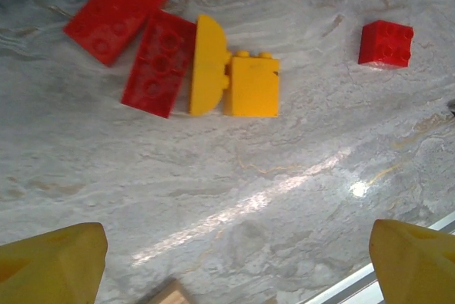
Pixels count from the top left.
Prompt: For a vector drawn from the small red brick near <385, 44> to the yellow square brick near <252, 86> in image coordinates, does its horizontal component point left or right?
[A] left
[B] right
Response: [A]

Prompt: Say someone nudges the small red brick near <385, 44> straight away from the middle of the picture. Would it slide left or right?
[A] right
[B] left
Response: [A]

